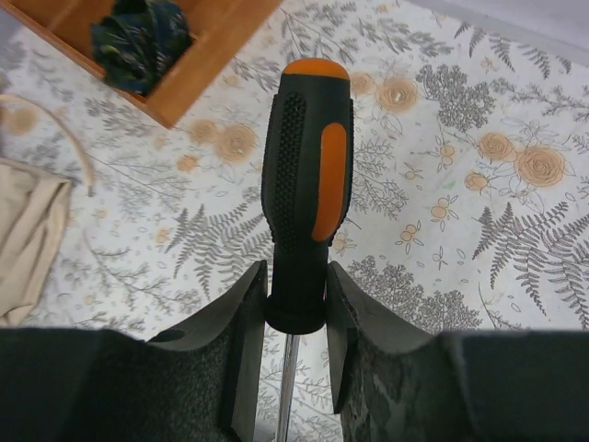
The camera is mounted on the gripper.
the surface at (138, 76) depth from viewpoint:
337 millimeters
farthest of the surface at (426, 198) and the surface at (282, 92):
the surface at (426, 198)
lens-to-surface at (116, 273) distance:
360 millimeters
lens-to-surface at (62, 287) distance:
366 millimeters
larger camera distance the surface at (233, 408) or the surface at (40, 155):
the surface at (40, 155)
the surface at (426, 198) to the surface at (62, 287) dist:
372 millimeters
